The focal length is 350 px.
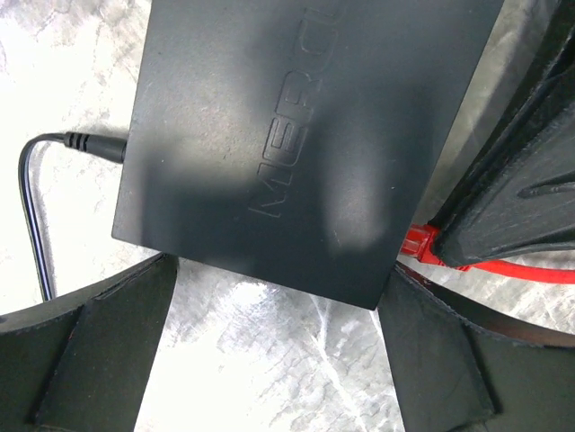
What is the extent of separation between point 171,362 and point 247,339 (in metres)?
0.039

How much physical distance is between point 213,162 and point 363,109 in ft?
0.168

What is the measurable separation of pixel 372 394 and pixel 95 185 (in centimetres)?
16.4

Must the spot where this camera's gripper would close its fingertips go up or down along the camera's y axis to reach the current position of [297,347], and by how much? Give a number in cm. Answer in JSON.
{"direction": "down", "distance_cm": 4.5}

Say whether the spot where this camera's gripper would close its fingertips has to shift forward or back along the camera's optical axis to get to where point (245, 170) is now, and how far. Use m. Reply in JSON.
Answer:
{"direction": "back", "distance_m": 0.033}

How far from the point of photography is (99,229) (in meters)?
0.148

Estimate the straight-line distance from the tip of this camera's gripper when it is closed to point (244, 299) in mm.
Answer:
25

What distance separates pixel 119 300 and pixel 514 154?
4.93 inches

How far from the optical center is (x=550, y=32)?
0.106 metres

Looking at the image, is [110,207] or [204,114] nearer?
[204,114]

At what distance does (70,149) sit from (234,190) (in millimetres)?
73

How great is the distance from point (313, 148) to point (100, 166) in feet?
0.288

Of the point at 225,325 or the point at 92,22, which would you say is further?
the point at 225,325

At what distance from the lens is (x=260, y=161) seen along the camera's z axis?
116 millimetres

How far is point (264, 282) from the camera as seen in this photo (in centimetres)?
15.8

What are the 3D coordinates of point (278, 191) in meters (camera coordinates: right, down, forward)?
(-0.003, -0.009, 0.119)

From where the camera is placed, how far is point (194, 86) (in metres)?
0.110

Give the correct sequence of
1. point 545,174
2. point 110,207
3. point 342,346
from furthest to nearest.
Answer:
point 342,346
point 110,207
point 545,174

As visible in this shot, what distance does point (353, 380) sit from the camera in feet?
0.576

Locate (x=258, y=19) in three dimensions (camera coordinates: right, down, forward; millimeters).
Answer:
(-8, -60, 105)

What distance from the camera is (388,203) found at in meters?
0.119

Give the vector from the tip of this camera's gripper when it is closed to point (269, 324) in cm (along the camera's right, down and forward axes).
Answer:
(-0.2, 3.2, 1.5)

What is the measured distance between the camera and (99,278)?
15.5 cm

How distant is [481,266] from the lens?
5.59 inches

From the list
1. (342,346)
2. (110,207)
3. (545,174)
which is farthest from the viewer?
(342,346)

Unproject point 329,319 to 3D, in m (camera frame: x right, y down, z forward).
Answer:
(0.020, 0.048, 0.165)
